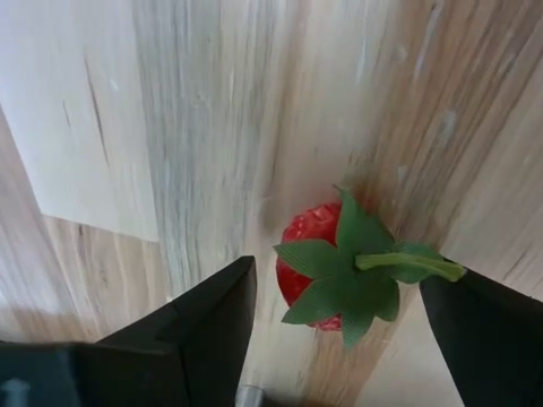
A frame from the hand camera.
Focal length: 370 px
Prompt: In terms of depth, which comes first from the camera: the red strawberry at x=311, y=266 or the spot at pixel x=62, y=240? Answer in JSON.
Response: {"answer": "red strawberry at x=311, y=266"}

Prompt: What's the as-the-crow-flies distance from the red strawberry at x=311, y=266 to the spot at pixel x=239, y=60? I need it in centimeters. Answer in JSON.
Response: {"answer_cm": 5.0}

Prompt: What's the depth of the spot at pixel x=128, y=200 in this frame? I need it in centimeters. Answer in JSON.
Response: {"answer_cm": 12.2}

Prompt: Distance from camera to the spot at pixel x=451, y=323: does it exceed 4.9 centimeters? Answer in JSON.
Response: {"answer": true}

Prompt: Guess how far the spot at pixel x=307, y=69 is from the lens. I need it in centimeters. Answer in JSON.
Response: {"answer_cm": 8.3}

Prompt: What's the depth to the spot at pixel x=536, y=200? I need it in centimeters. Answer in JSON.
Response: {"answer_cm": 8.7}

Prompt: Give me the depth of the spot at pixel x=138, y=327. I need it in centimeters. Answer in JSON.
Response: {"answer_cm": 6.6}

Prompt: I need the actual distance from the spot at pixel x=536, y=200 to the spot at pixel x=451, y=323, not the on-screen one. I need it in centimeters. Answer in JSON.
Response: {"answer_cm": 3.9}

